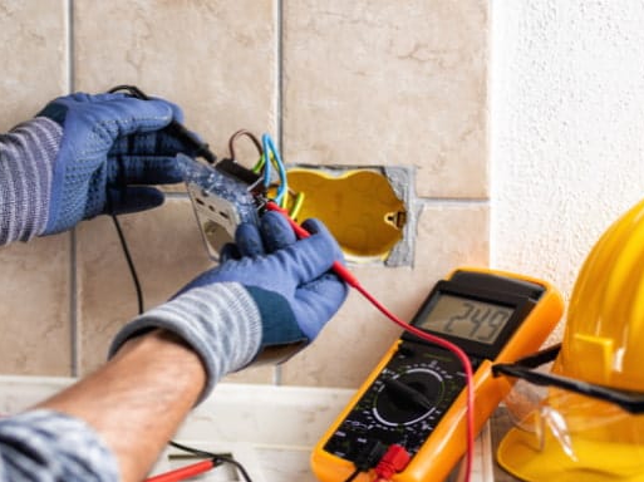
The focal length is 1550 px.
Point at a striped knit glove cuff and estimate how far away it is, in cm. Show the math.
Pixel: (207, 326)
Edge pixels: (123, 326), (261, 332)
Size in pixels = √((261 - 123)² + (332 - 326)²) = 138 px
Real size ≈ 9.2 cm
Distance = focal length · real size / size in pixels = 1550 · 9.2 / 138 = 103.3 cm
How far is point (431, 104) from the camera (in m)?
1.241
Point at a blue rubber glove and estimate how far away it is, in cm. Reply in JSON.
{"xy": [68, 166], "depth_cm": 122.8}
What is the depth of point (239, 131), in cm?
126.9
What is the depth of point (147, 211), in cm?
130.2
